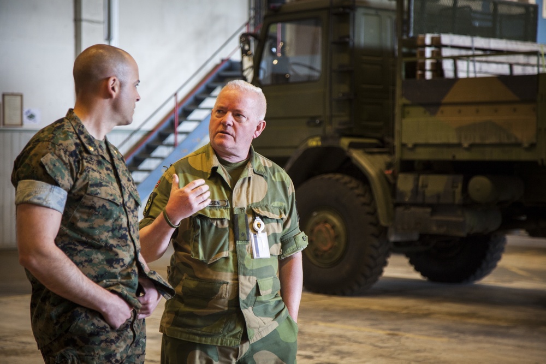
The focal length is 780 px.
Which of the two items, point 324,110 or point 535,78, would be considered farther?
point 324,110

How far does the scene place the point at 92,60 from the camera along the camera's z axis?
221cm

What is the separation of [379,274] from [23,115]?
6.42 meters

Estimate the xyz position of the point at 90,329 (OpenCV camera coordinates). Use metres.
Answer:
(-0.51, 0.41, 2.16)

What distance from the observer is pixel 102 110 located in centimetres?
224

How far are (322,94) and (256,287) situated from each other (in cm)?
551

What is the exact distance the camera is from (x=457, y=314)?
6949 millimetres

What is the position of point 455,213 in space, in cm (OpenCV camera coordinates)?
(164, 28, 696)

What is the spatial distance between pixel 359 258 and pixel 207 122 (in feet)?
21.1

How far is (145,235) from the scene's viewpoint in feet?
8.36

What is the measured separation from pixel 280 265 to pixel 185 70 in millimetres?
11412

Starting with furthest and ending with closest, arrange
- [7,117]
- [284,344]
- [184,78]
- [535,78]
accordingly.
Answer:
1. [184,78]
2. [7,117]
3. [535,78]
4. [284,344]

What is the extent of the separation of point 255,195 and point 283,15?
5782mm

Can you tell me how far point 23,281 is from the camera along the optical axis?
8.69 m

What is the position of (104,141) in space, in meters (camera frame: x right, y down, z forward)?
(-0.51, -0.12, 2.32)

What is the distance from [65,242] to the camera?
2.14 m

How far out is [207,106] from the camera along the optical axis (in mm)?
14367

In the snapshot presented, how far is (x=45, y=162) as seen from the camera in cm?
208

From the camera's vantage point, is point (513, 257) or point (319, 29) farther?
point (513, 257)

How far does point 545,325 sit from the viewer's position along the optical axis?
6.51 metres

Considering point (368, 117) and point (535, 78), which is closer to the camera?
point (535, 78)

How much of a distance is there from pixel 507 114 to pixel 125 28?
8.05 m

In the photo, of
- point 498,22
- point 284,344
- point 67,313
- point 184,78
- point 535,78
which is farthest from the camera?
point 184,78
